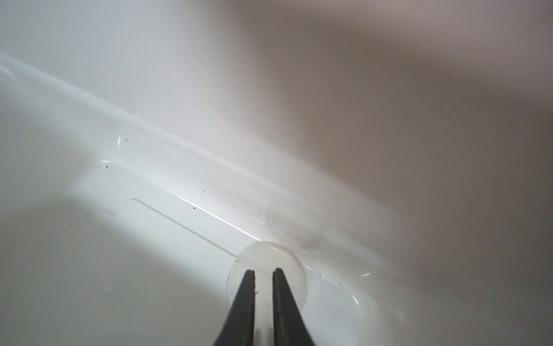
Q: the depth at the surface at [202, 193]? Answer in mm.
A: approx. 179 mm
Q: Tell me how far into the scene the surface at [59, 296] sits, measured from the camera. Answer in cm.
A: approx. 15.5 cm
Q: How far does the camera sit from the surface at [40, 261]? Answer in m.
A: approx. 0.162 m
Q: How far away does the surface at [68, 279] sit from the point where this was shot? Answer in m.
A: approx. 0.159 m
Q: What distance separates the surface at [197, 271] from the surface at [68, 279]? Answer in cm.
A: approx. 10.6 cm
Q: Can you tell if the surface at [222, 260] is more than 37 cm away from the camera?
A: no
